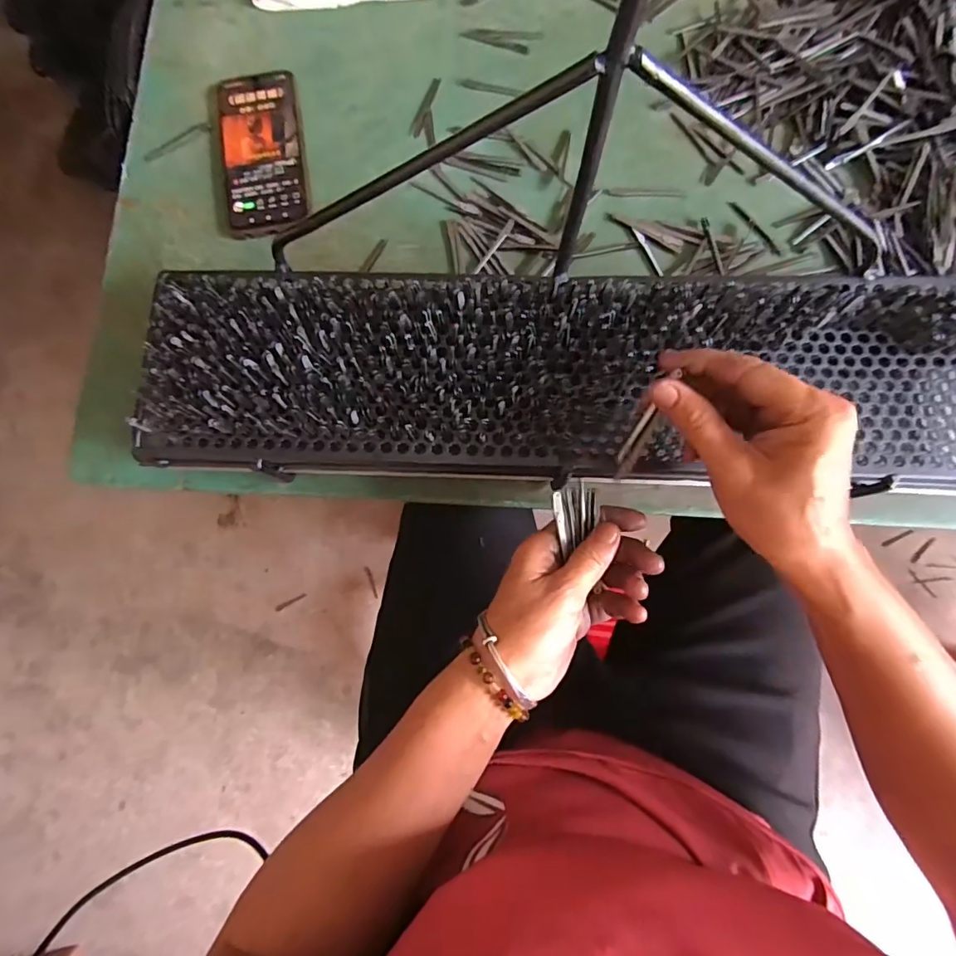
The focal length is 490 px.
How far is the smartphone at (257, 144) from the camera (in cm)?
44.8
